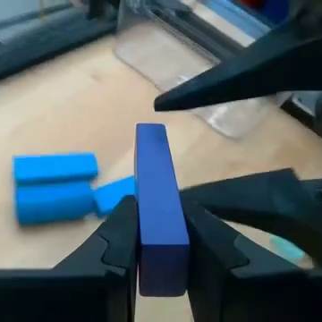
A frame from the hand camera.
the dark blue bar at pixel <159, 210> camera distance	8.8 cm
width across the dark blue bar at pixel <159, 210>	1.4 cm
